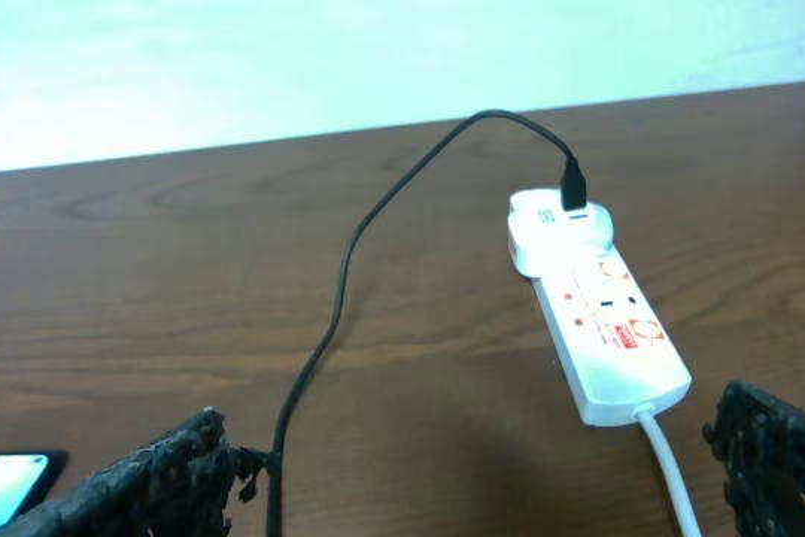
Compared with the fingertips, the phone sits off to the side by 24 centimeters left.
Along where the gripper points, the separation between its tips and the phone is 12 centimeters.
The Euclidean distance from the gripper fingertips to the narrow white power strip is 20 centimeters.
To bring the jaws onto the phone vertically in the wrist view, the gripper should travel 14 centimeters down.
